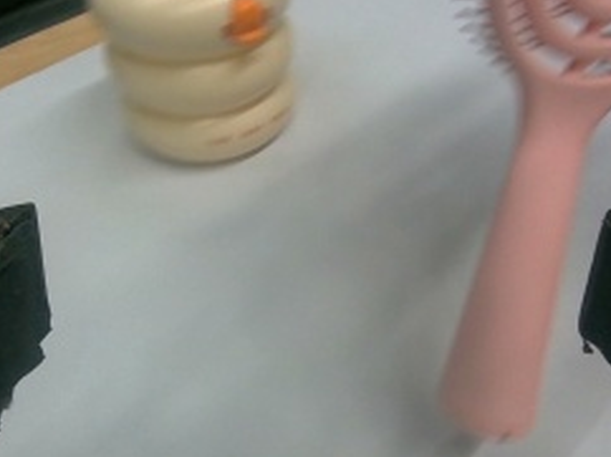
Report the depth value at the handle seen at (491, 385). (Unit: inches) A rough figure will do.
about 6 inches
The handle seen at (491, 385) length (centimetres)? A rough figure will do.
about 10 centimetres
